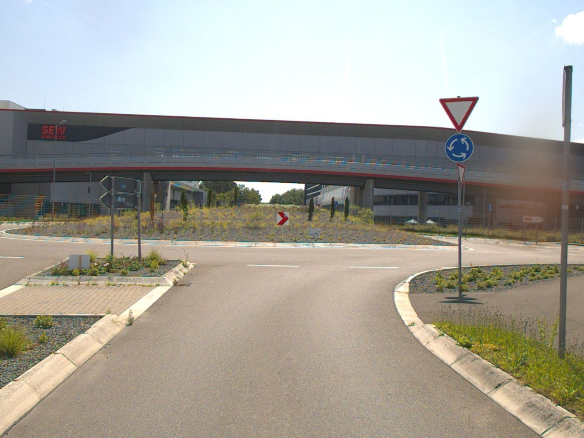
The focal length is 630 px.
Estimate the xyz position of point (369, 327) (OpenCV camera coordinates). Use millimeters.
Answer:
(1021, 1373, 8494)

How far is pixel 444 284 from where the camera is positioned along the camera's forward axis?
43.1 feet

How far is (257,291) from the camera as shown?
468 inches

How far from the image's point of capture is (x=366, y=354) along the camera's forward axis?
6998mm

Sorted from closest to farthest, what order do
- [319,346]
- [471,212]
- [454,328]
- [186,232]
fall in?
[319,346], [454,328], [186,232], [471,212]

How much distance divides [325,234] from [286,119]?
52.2 metres

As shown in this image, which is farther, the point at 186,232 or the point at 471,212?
the point at 471,212

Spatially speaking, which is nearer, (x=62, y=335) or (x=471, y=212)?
(x=62, y=335)

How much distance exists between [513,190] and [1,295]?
6661cm

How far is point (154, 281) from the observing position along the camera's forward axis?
41.4 feet

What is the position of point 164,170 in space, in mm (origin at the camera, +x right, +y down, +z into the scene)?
(-14400, -5268, 71243)

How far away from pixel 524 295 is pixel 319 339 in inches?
245

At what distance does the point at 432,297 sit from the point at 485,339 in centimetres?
465

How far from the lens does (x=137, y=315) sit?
9.08 m

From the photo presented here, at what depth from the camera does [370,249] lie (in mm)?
24879

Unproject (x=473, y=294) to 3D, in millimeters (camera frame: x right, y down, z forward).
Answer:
(3461, 1374, 12315)

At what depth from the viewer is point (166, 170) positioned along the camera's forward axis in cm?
7143

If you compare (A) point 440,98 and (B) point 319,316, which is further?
(A) point 440,98

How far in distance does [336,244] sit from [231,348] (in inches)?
739

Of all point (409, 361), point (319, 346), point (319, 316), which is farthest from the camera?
point (319, 316)

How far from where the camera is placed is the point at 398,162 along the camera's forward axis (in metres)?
70.1

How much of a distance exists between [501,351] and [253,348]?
2.64 m

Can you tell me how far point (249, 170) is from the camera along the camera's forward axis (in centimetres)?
7178
